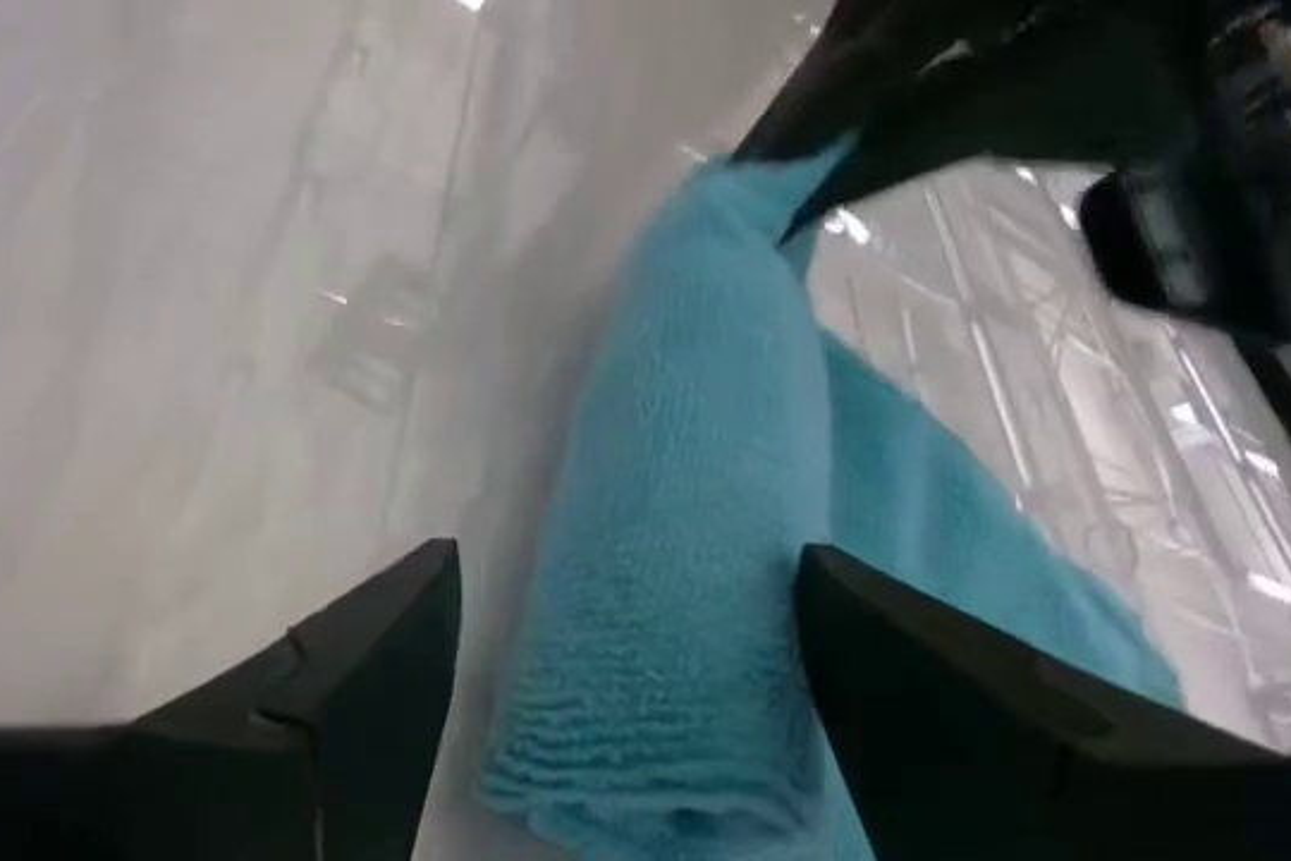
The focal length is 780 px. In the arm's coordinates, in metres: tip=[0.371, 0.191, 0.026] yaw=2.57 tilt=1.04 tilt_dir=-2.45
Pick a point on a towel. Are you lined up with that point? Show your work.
Towel: at (751, 453)
Where the gripper would land, going straight down: (620, 573)
Offset right in the image ~ 0.019 m
Offset up in the image ~ 0.020 m
Image right, in the arm's axes = (cos(yaw), sin(yaw)) = (cos(2.57), sin(2.57)) = (-0.841, 0.541)
Image up, in the arm's axes = (-sin(yaw), cos(yaw)) = (-0.541, -0.841)
Move = offset right * image right + offset up * image up = 0.019 * (-0.841, 0.541) + 0.020 * (-0.541, -0.841) = (-0.027, -0.007) m
New position = tip + move = (0.371, 0.191) + (-0.027, -0.007) = (0.344, 0.184) m
Length of the move = sqrt((-0.027)**2 + (-0.007)**2) = 0.028 m
Lined up (within 0.02 m)? 0.028 >= 0.02, so no
